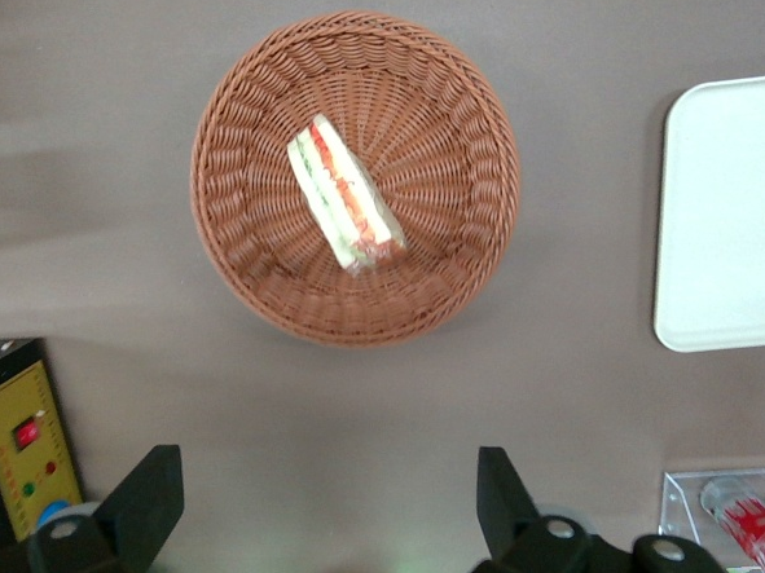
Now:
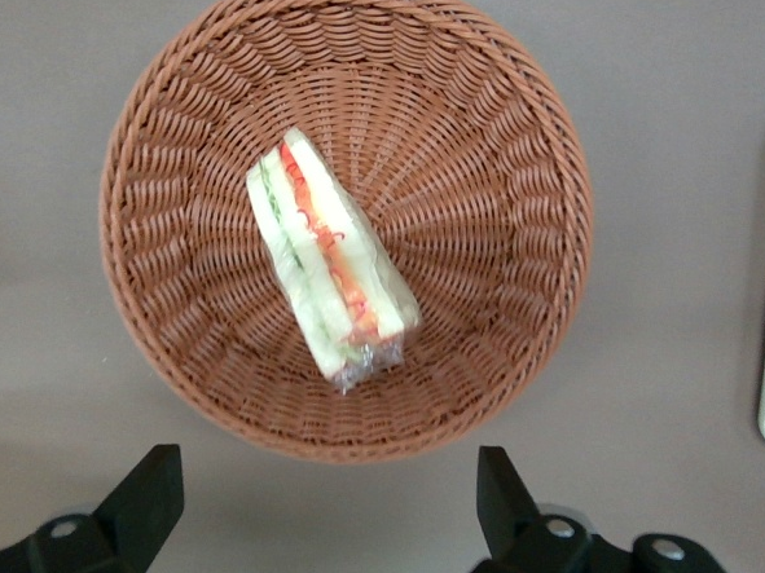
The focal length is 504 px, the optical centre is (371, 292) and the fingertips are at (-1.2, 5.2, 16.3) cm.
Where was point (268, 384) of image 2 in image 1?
[300, 296]
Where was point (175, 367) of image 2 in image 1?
[238, 279]
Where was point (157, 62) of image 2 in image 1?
[231, 71]
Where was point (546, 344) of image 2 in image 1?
[491, 261]
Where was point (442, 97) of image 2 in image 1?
[420, 92]
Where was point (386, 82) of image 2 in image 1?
[381, 82]
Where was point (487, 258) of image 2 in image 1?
[453, 204]
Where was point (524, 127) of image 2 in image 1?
[474, 112]
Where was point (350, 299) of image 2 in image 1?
[358, 221]
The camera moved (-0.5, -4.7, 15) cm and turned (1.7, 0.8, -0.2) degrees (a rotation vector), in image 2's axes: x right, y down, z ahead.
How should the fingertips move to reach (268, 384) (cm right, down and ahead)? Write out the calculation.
Match in image 1: (300, 296)
Lens distortion: small
With the camera's turn undone = (300, 296) rotated by (-1.7, -0.8, 0.2) degrees = (293, 311)
Parallax in y = 311 − 384 = -73 px
Pixels from centre = 311 − 292 = 19 px
Depth = (focal length × move down − pixels from centre × move ahead) / parallax = (504 × (-4.7) − 19 × 15) / (-73) = (-2368.8 − 285) / (-73) = -2653.8 / (-73) = 36.4 cm
Right of the camera = (x − centre x) × depth / focal length = (268 − 371) × 36.4 / 504 = -7.4 cm
Down from the camera = (y − centre y) × depth / focal length = (384 − 292) × 36.4 / 504 = 6.6 cm
From the fingertips = (right, down, depth) − fingertips = (-7.4, 6.6, 36.4) − (-1.2, 5.2, 16.3) = (-6.2, 1.4, 20.1) cm
Between the fingers? no
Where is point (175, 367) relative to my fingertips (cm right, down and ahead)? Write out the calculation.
Match in image 1: (238, 279)
Lens distortion: small
With the camera's turn undone = (238, 279) rotated by (-1.7, -0.8, 0.2) degrees = (231, 293)
Parallax in y = 293 − 367 = -74 px
Pixels from centre = 293 − 292 = 1 px
Depth = (focal length × move down − pixels from centre × move ahead) / parallax = (504 × (-4.7) − 1 × 15) / (-74) = (-2368.8 − 15) / (-74) = -2383.8 / (-74) = 32.2 cm
Right of the camera = (x − centre x) × depth / focal length = (175 − 371) × 32.2 / 504 = -12.5 cm
Down from the camera = (y − centre y) × depth / focal length = (367 − 292) × 32.2 / 504 = 4.8 cm
From the fingertips = (right, down, depth) − fingertips = (-12.5, 4.8, 32.2) − (-1.2, 5.2, 16.3) = (-11.3, -0.4, 15.9) cm
Between the fingers? no
